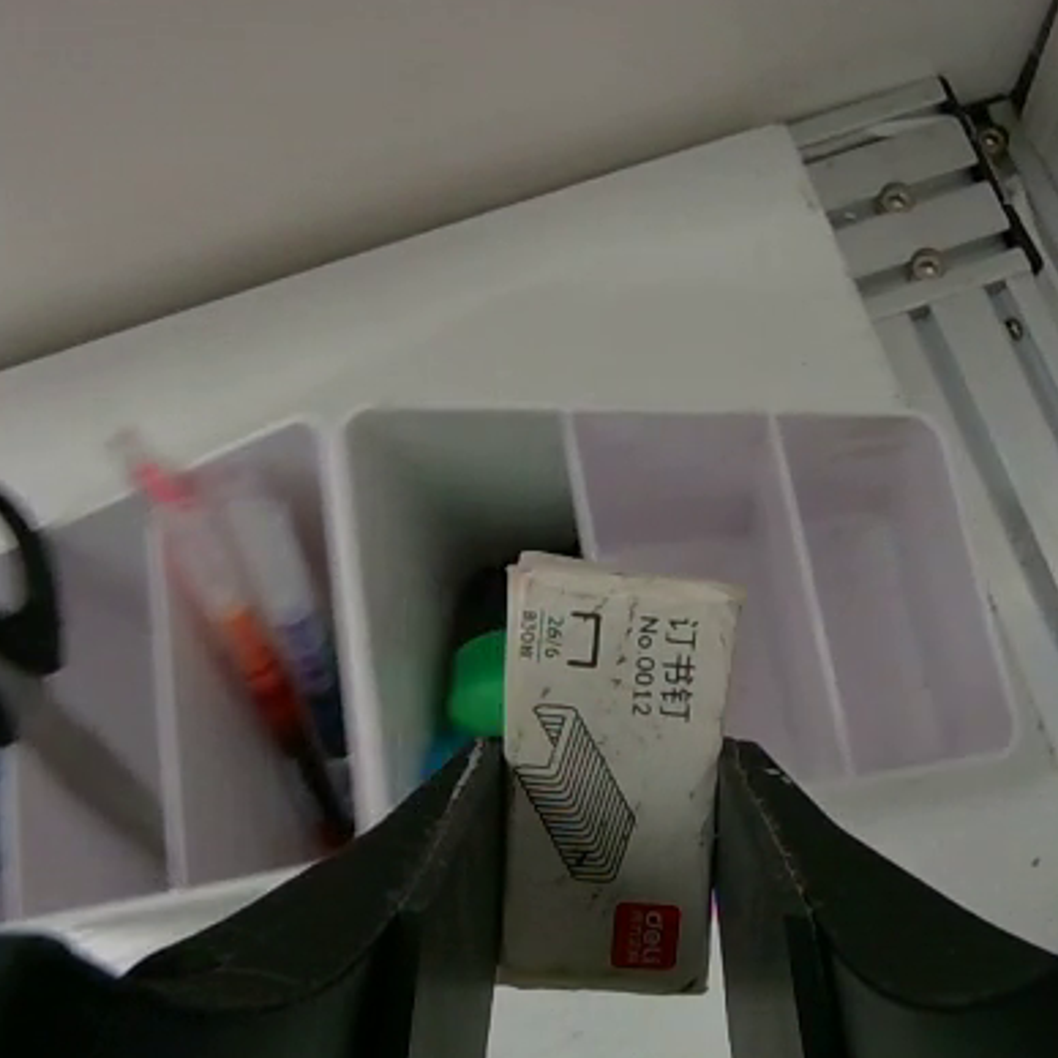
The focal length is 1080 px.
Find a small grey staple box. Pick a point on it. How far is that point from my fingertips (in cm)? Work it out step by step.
Where the fingertips would meet: at (607, 762), depth ≈ 14.9 cm
Small grey staple box: at (623, 666), depth ≈ 13.2 cm
Ahead = object depth − fingertip depth = 13.2 − 14.9 = -1.7 cm
Right of the fingertips ≈ 0.2 cm
Down from the fingertips ≈ -1.4 cm
Distance = √(ahead² + right² + down²) = √((-1.7)² + 0.2² + (-1.4)²) = 2.2 cm
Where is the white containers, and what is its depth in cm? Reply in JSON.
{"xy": [773, 505], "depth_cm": 27.9}
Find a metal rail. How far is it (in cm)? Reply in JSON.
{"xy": [944, 181], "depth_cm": 40.1}
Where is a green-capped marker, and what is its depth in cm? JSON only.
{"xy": [478, 685], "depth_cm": 25.1}
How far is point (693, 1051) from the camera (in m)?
0.32
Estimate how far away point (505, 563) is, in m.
0.34
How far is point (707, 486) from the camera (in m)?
0.30
